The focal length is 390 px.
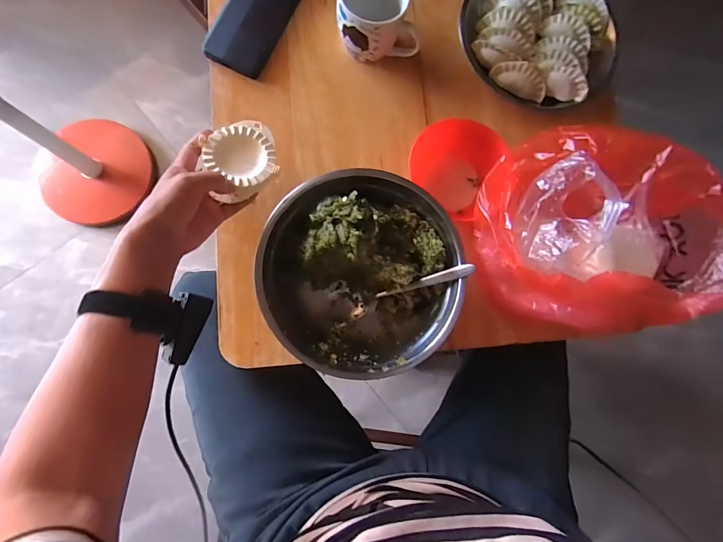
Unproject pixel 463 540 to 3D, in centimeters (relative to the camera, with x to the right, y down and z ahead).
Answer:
(7.7, 20.3, 29.0)

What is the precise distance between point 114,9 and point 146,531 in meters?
1.506

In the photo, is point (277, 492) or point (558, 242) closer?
point (558, 242)

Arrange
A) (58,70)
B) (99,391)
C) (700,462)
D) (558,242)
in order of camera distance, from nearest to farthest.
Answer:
1. (99,391)
2. (558,242)
3. (700,462)
4. (58,70)

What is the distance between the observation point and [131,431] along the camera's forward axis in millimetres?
308

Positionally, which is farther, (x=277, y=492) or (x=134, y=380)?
(x=277, y=492)

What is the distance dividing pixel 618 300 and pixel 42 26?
1.619m

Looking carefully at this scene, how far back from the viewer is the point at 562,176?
367 mm

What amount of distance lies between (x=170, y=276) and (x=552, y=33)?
0.588 metres

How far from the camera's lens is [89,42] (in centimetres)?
120.9

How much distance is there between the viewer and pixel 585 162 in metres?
0.362

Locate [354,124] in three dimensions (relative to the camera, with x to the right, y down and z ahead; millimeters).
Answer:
(-9, -194, 510)

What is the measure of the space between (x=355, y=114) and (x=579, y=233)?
0.311m

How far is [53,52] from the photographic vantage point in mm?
1160

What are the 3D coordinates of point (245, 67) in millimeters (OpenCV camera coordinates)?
(-149, -262, 497)

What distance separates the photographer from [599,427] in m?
0.798

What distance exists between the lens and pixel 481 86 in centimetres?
53.7

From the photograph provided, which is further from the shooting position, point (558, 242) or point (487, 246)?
point (487, 246)

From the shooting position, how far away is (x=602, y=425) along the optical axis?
0.800 meters

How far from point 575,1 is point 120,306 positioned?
2.277 ft

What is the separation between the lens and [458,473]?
1.323 feet

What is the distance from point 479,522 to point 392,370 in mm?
151

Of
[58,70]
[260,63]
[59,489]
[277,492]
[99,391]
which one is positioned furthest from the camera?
[58,70]
